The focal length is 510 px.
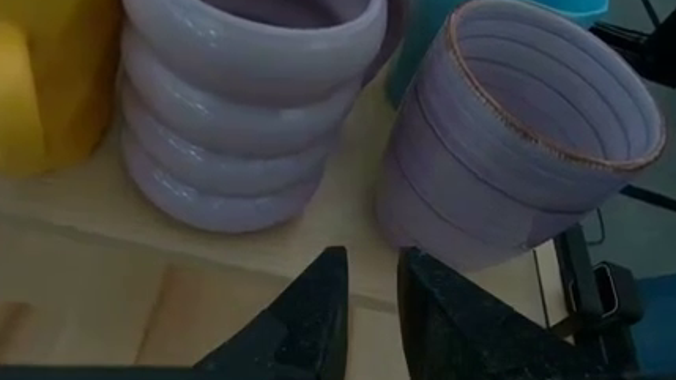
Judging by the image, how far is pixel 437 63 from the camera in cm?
17.6

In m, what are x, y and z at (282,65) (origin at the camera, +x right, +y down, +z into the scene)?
(-0.016, -0.036, 0.146)

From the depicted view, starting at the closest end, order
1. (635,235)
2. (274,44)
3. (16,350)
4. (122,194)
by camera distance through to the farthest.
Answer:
(274,44)
(122,194)
(16,350)
(635,235)

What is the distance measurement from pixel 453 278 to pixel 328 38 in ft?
0.29

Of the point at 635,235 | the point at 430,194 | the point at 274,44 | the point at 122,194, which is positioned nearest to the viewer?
the point at 274,44

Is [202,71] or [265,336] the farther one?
[202,71]

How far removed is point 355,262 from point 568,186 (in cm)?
10.5

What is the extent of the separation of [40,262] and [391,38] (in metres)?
0.26

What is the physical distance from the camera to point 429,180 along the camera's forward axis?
0.629ft

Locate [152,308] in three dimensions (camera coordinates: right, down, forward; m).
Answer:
(-0.122, 0.078, 0.334)

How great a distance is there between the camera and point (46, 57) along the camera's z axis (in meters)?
0.16

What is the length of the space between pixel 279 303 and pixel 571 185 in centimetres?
12.3

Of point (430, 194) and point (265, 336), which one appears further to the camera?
point (430, 194)

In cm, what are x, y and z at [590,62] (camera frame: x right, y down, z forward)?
(10.3, -5.2, 20.8)

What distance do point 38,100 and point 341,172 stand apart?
145 mm

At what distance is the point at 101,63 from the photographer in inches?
7.16

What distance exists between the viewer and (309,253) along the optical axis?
0.768 ft

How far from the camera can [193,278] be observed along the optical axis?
0.36 m

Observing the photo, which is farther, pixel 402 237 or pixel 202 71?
pixel 402 237

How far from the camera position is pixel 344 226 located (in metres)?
0.25

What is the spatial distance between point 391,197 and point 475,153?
62 millimetres

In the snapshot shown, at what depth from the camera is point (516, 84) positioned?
0.732 feet

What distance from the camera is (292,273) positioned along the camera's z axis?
0.23m
